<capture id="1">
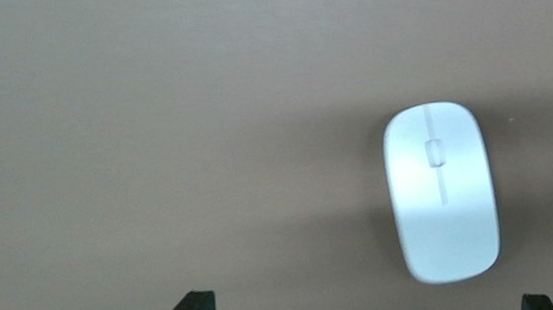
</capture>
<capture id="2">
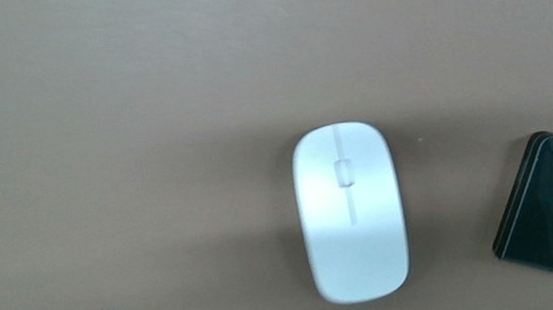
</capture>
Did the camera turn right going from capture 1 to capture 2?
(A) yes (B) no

A

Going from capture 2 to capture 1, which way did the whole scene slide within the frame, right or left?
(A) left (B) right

B

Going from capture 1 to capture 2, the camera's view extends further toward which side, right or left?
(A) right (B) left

A

